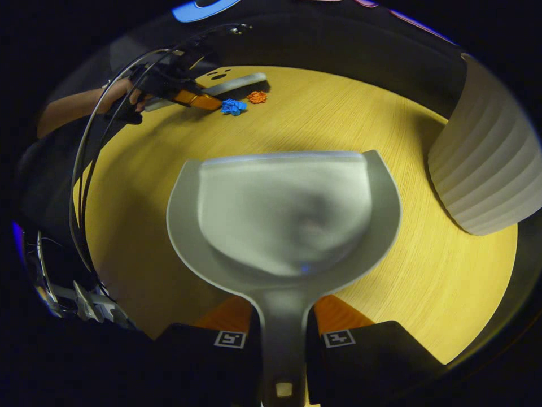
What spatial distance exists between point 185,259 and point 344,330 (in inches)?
4.42

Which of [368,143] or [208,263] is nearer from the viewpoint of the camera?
[208,263]

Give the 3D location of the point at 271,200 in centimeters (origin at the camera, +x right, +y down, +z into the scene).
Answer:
(0.1, -0.3, 16.0)

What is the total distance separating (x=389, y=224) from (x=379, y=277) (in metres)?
0.071

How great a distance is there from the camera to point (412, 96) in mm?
266

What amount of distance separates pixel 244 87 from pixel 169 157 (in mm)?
227

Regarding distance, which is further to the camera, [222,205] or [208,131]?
[208,131]

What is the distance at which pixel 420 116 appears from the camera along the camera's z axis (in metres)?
0.237

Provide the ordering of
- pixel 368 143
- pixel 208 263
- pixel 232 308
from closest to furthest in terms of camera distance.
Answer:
pixel 232 308 < pixel 208 263 < pixel 368 143

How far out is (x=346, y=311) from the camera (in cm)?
8.2

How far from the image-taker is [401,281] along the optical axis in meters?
0.131

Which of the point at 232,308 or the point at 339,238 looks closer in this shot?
the point at 232,308

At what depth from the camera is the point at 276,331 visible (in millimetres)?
77

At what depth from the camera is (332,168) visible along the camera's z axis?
6.27 inches

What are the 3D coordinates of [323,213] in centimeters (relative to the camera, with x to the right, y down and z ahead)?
(4.5, 1.0, 14.9)

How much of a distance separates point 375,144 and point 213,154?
235 mm

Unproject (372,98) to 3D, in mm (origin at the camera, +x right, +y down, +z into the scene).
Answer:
(205, -250, 271)

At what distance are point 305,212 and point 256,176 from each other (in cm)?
6.0

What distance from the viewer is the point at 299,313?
88 mm

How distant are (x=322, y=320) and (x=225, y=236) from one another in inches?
4.30

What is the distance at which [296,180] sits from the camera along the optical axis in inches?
6.38

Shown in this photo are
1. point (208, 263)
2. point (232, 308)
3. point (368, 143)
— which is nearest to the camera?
point (232, 308)

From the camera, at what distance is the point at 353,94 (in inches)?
11.09
